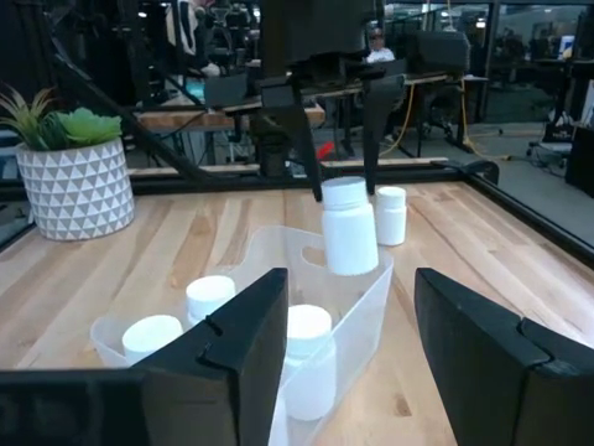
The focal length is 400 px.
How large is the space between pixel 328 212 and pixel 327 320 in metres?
0.081

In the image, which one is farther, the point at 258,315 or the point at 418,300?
the point at 418,300

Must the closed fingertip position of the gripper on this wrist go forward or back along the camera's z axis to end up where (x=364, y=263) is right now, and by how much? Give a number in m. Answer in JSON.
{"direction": "forward", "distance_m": 0.197}

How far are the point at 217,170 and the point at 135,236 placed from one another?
283 millimetres

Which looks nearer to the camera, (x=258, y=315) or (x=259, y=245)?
(x=258, y=315)

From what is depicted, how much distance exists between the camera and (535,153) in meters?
3.680

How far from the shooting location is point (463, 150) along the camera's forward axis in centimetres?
401.1

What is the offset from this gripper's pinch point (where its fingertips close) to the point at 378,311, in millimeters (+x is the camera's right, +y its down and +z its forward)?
(46, 50, 203)

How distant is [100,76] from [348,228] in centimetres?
196.9

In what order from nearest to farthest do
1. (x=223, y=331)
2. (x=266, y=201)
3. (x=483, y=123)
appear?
(x=223, y=331)
(x=266, y=201)
(x=483, y=123)

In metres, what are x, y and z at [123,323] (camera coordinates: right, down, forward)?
(-0.161, 0.094, 0.384)

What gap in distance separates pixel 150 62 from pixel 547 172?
3231 millimetres

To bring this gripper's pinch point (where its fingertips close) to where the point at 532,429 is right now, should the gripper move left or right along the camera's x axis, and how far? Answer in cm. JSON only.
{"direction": "right", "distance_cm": 1.7}

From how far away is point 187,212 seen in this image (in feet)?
2.181

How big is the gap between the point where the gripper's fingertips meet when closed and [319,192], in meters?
0.201

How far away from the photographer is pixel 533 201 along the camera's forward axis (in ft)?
9.073

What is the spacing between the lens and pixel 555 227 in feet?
1.715

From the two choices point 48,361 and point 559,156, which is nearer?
point 48,361

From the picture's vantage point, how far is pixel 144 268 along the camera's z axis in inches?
19.50

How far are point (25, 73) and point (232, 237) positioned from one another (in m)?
0.428

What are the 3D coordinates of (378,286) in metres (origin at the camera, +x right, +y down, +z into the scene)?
(0.060, 0.047, 0.292)

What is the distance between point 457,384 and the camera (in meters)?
0.080

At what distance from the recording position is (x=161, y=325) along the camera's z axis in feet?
0.874

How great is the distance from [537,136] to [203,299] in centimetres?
501.8

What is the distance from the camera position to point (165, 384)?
0.131 ft

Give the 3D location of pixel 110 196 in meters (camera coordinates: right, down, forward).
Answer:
(-0.260, -0.037, 0.579)

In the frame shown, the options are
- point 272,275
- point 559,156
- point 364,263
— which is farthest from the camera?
point 559,156
